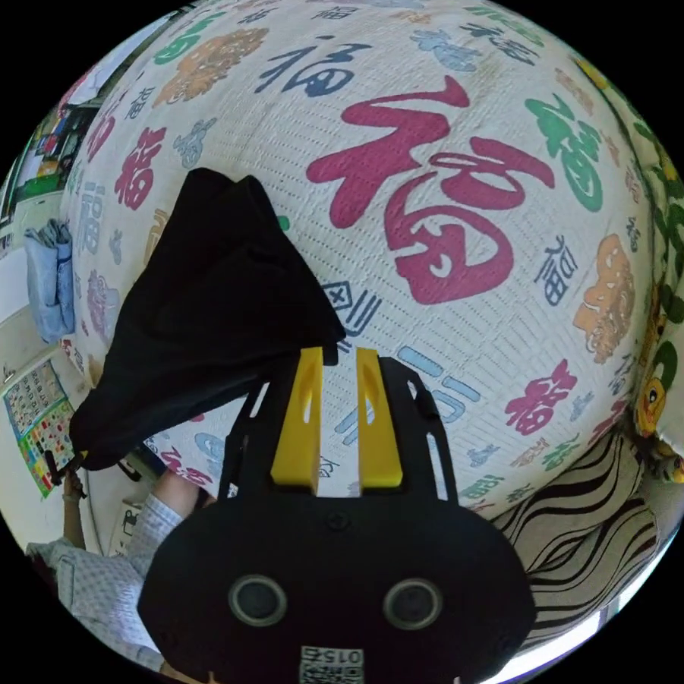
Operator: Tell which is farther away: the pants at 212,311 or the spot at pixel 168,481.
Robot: The spot at pixel 168,481
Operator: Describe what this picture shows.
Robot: A fisheye view shows a black gripper with yellow fingers next to a crumpled black cloth on a pale cover printed with colorful Chinese characters, with a person's arm in a checked sleeve at the lower left.
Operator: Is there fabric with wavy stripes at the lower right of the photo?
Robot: Yes, there is fabric with dark and light wavy stripes at the lower right.
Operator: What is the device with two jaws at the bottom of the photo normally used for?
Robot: It is a gripper, used for grasping and moving objects.
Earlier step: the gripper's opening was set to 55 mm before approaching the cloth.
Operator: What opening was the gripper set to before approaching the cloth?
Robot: The gripper's opening was set to 55 mm.
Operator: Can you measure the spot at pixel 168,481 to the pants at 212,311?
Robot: 49.3 centimeters
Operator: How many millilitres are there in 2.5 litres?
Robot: There are 2,500 millilitres in 2.5 litres.
